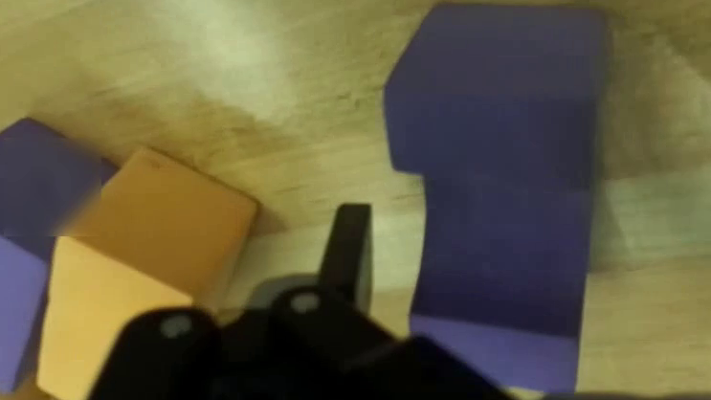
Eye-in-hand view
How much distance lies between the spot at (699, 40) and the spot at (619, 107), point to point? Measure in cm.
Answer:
Roughly 2 centimetres in a straight line.
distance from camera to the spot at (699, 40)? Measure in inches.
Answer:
Close to 5 inches.
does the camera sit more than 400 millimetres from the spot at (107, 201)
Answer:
Nope
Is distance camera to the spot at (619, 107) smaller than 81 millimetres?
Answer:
Nope
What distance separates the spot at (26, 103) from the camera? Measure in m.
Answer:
Around 0.21 metres.
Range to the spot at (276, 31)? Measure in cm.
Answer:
That's 17 centimetres.
